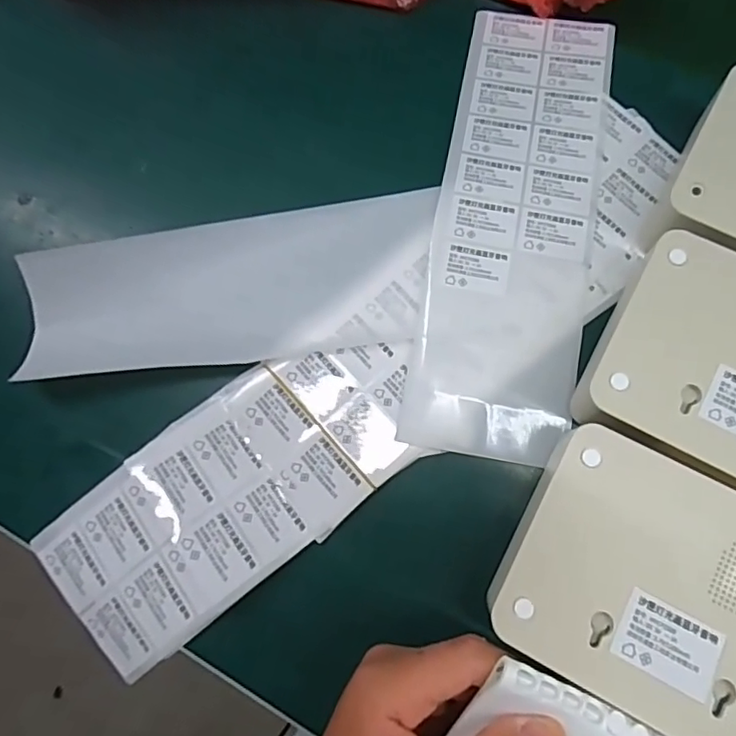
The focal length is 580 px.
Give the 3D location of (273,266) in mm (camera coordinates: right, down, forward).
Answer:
(-55, -62, 352)

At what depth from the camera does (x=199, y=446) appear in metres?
0.337

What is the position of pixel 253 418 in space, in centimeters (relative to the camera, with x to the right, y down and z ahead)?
(-6.3, 2.7, 33.9)

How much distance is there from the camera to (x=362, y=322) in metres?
0.342

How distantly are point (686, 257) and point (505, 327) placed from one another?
0.335ft

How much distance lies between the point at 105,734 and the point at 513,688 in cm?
101.1

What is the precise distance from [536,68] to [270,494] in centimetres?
31.4

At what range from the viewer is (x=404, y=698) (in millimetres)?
238

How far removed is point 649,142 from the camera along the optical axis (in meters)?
0.334

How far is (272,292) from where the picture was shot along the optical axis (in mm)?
352

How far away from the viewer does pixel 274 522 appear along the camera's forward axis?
0.324 m

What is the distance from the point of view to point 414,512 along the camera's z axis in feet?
1.049

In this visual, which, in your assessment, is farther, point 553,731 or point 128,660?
point 128,660

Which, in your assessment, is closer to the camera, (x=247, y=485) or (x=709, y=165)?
(x=709, y=165)

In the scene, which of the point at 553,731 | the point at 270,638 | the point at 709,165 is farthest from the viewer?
the point at 270,638

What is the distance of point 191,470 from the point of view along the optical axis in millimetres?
332

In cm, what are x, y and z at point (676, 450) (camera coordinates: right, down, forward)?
(14.0, 3.7, 24.8)

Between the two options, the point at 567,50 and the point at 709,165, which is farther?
the point at 567,50

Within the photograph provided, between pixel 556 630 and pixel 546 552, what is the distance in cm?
3.1

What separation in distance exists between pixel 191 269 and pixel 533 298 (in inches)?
8.02

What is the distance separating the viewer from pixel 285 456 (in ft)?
1.087

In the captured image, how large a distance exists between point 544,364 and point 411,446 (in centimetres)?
8.7

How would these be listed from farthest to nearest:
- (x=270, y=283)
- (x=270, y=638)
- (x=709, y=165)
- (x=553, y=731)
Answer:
1. (x=270, y=283)
2. (x=270, y=638)
3. (x=709, y=165)
4. (x=553, y=731)
